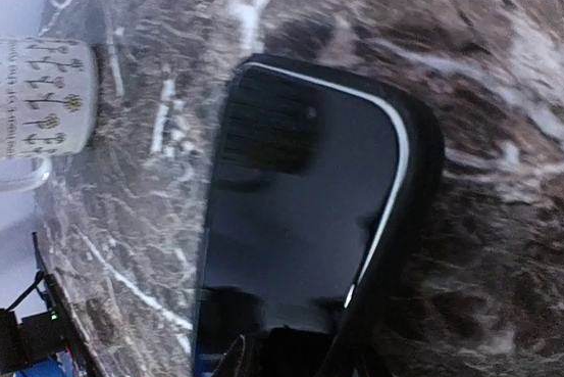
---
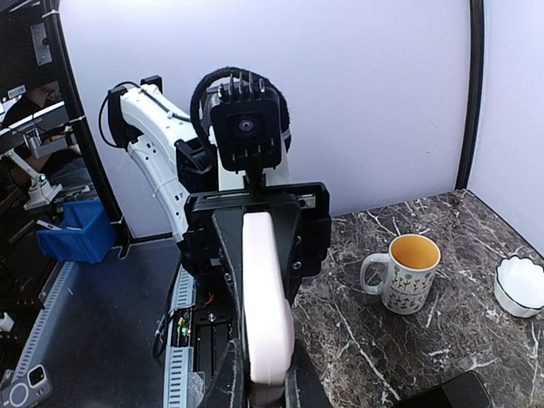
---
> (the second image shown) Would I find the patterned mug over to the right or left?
right
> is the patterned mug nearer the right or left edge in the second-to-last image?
left
